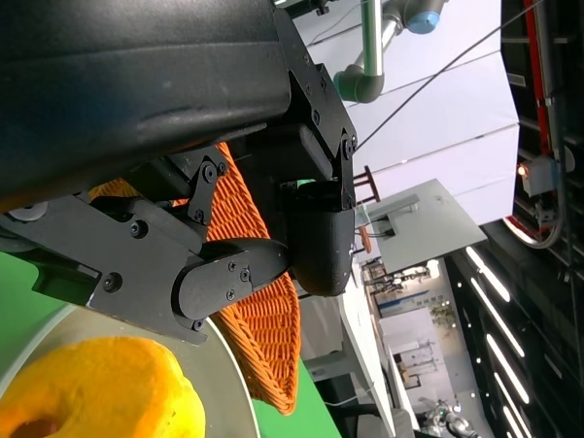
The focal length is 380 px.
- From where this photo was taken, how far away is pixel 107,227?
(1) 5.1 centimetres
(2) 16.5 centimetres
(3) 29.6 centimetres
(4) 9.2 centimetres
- (4) 9.2 centimetres
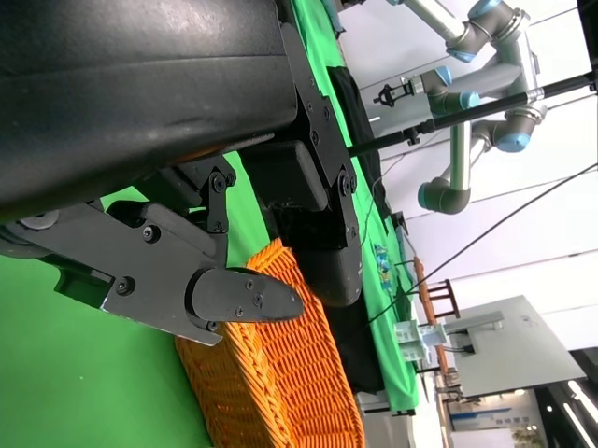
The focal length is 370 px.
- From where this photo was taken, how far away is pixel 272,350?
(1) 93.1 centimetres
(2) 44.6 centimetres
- (2) 44.6 centimetres
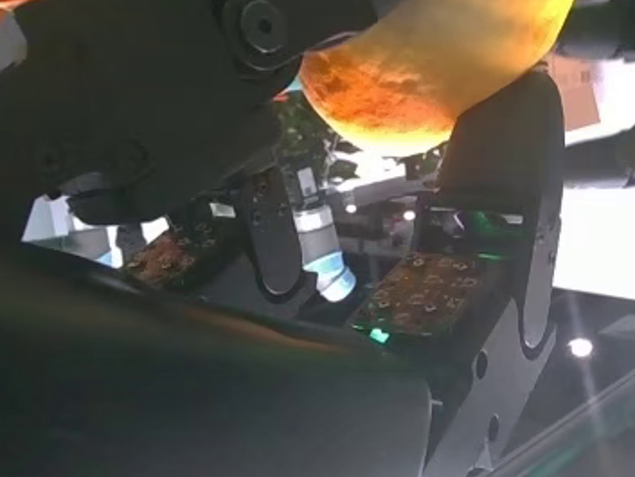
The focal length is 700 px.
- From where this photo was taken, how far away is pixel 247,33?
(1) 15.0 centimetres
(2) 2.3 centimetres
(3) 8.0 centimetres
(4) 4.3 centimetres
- (3) 8.0 centimetres
